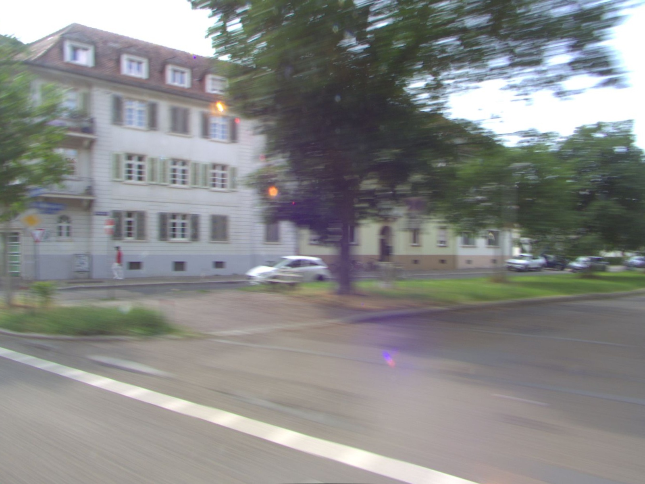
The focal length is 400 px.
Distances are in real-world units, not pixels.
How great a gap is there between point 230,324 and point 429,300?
6.31 m

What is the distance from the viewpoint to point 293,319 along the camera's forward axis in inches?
373

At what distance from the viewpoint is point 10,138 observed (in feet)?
32.5

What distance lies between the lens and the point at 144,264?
947 inches

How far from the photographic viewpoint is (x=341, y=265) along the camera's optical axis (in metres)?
12.3

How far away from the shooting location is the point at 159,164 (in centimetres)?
2458

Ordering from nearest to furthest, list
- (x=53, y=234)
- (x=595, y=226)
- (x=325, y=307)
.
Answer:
1. (x=325, y=307)
2. (x=53, y=234)
3. (x=595, y=226)

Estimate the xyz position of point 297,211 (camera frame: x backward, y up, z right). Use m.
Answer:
(-12.00, 0.89, -0.75)

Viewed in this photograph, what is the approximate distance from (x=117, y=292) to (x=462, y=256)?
3197 centimetres

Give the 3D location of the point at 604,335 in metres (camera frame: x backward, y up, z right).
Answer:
(-7.44, -1.70, 5.34)

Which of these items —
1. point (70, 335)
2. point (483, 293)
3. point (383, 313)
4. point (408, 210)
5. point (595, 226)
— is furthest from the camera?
point (595, 226)

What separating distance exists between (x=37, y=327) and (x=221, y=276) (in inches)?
668

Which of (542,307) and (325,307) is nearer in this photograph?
(325,307)

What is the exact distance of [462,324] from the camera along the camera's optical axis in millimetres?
8633

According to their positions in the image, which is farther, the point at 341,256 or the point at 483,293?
the point at 483,293

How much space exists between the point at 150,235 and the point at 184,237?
208 centimetres

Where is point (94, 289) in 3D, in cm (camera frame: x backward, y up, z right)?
(-1714, -197, -986)

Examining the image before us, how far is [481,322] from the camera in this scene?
8.74 metres

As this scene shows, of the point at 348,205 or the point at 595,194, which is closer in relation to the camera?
the point at 348,205

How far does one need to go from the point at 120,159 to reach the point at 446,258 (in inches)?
1125

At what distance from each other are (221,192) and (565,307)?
2109 centimetres

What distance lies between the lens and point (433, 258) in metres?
37.0

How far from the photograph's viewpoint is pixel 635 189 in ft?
68.1
